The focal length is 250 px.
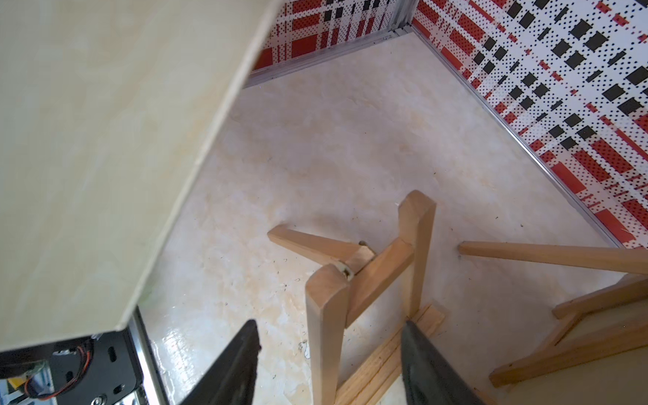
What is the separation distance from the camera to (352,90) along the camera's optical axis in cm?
50.5

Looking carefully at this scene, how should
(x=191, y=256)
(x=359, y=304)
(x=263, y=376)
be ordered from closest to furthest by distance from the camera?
(x=359, y=304), (x=263, y=376), (x=191, y=256)

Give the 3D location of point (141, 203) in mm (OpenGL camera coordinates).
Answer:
(-56, 0, -76)

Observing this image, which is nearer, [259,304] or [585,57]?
[259,304]

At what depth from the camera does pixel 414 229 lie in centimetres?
15.5

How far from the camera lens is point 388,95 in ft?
1.69

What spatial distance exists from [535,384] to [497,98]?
0.53 meters

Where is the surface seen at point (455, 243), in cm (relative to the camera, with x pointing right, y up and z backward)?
(21.8, -6.3, -41.1)

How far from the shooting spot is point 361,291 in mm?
150

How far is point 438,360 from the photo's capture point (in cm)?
7.5

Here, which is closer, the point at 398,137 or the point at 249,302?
the point at 249,302

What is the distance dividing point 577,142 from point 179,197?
68.9 centimetres

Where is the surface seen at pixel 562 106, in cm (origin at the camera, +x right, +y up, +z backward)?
(46.7, 17.5, -47.6)

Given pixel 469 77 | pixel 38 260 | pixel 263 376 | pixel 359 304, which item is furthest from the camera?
pixel 469 77

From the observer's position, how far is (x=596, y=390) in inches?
8.02

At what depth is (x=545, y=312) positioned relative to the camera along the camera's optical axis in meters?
0.39

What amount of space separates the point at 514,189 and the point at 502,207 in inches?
2.13

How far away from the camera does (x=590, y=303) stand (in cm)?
33.7

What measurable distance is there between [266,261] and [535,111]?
0.61m

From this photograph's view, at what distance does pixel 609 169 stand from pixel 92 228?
2.378 ft

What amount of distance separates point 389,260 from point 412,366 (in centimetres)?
7.4

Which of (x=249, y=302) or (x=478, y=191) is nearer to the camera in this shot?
(x=249, y=302)

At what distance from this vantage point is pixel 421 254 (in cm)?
18.3
